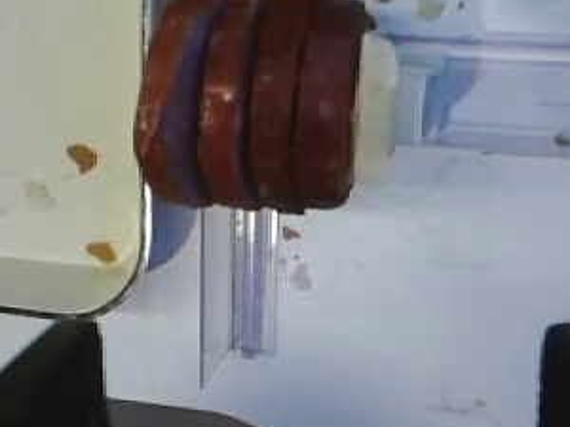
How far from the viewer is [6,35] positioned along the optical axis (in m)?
0.311

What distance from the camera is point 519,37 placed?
26.9 cm

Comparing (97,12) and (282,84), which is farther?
(97,12)

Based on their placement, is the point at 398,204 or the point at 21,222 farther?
the point at 21,222

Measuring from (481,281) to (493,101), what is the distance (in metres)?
0.057

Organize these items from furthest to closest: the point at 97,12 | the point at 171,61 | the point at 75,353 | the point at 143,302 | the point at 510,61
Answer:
the point at 143,302 > the point at 97,12 > the point at 510,61 > the point at 171,61 > the point at 75,353

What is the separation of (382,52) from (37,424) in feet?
0.517

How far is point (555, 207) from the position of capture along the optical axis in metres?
0.277

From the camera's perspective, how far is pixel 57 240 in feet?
1.058

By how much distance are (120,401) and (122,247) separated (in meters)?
0.060

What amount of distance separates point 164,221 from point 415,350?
9.2 centimetres

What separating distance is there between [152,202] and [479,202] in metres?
0.100

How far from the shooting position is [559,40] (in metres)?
0.266

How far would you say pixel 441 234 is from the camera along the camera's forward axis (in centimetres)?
28.9

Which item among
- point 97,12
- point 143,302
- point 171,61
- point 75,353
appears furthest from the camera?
point 143,302

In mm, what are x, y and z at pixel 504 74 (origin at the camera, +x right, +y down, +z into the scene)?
(66, -41, 272)

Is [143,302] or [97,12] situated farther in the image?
[143,302]

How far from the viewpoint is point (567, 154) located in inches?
10.75

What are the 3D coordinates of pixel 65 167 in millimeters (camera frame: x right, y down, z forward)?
(-74, -16, 316)

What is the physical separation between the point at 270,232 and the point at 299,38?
8.9cm

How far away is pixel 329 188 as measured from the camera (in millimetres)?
243

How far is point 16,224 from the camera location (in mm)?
325

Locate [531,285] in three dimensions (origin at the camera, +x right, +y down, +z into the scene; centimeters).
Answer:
(7.6, 2.2, 28.5)
